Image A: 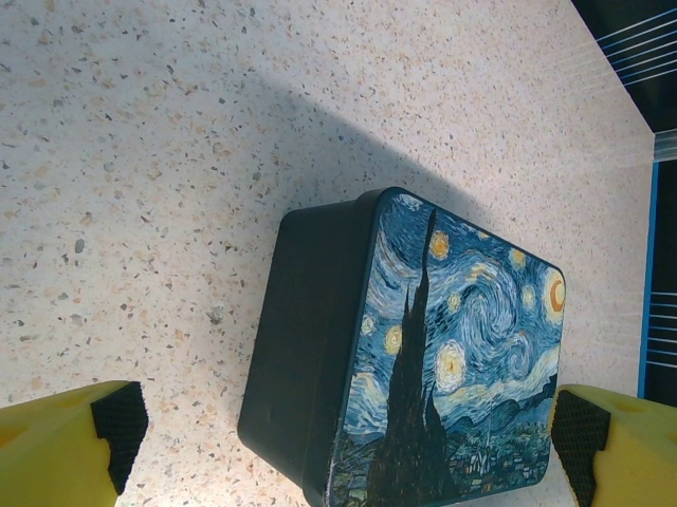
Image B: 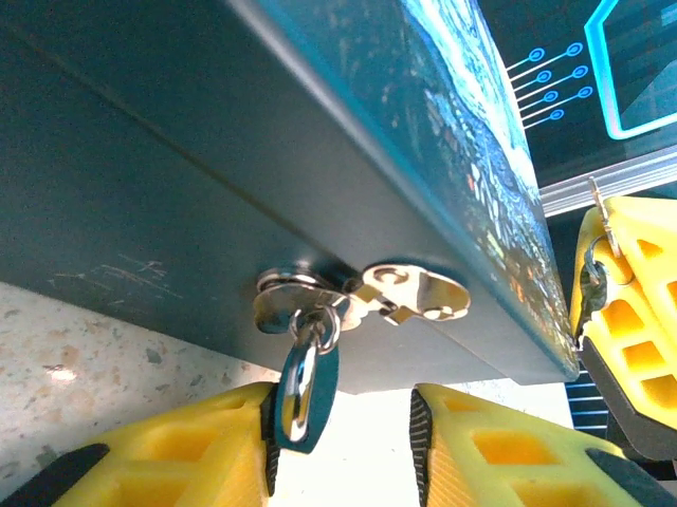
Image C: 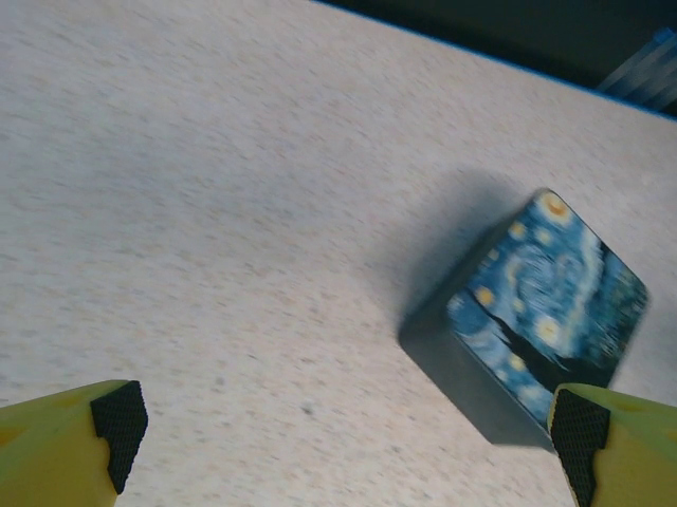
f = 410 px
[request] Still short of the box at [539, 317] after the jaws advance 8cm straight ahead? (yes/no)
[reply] yes
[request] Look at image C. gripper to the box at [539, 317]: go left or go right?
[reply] right
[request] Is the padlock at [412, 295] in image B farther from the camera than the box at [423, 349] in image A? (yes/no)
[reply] no
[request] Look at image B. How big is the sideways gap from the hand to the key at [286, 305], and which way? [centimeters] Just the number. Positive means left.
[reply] +1.0
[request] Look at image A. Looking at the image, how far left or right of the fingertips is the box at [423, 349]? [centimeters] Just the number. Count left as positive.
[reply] -3.3
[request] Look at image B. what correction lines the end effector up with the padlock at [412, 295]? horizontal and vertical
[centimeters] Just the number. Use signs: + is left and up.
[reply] [-1.1, +3.5]
